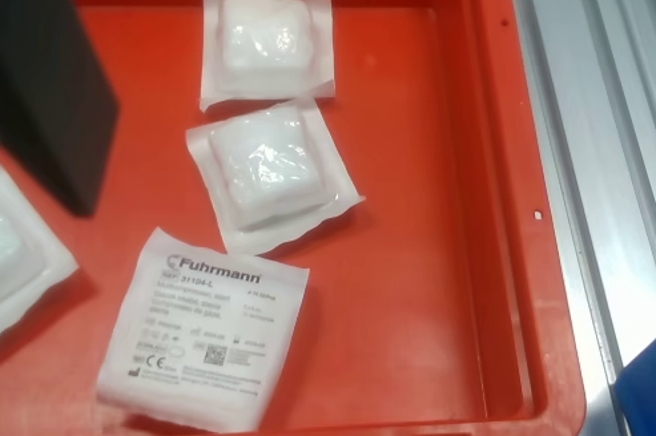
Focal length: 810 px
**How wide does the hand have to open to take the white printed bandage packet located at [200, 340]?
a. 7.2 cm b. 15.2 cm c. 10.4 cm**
a

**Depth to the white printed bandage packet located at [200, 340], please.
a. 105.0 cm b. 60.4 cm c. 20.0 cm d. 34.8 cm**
d

